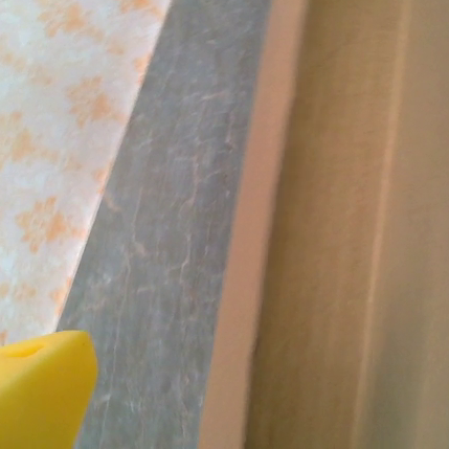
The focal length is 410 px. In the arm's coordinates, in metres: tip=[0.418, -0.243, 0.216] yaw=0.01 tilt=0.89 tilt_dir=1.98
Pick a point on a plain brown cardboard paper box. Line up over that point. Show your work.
Plain brown cardboard paper box: at (353, 146)
Spot straight below the gripper: (430, 347)
Offset right in the picture: about 0.008 m (as if seen from straight overhead; perspective puts the point's pixel left of the landing spot)
Offset up in the picture: about 0.067 m
Picture right, in the arm's axes = (cos(yaw), sin(yaw)) = (cos(0.01), sin(0.01)) = (1.000, 0.010)
Picture up, in the arm's axes = (-sin(yaw), cos(yaw)) = (-0.010, 1.000)
Move = offset right * picture right + offset up * picture up = 0.008 * (1.000, 0.010) + 0.067 * (-0.010, 1.000) = (0.007, 0.067) m
New position = tip + move = (0.418, -0.243) + (0.007, 0.067) = (0.425, -0.176) m
Distance to move = sqrt(0.007^2 + 0.067^2) = 0.067 m
Lined up before moving (within 0.02 m)? 0.067 >= 0.02, so no
